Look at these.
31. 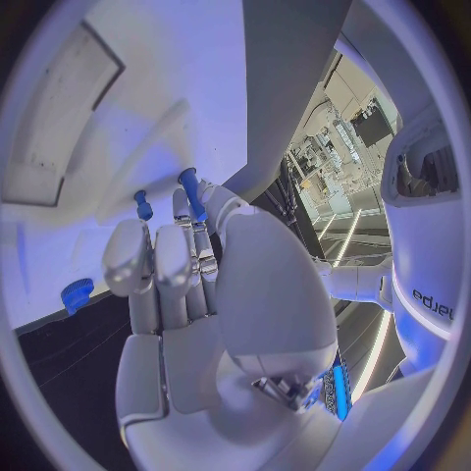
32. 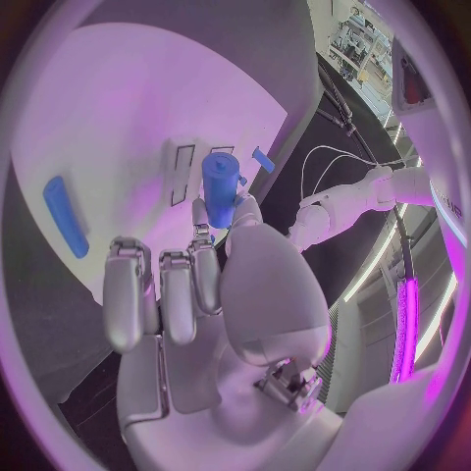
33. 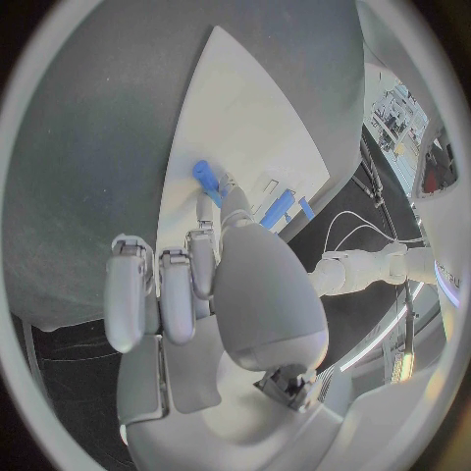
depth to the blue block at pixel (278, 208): 19.1cm.
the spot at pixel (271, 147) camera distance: 12.6cm.
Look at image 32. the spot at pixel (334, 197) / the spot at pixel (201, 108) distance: 36.8cm.
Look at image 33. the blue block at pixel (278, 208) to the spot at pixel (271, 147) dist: 8.2cm.
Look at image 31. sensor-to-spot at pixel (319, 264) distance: 37.7cm.
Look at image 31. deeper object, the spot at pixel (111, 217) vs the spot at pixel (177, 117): The spot at pixel (111, 217).
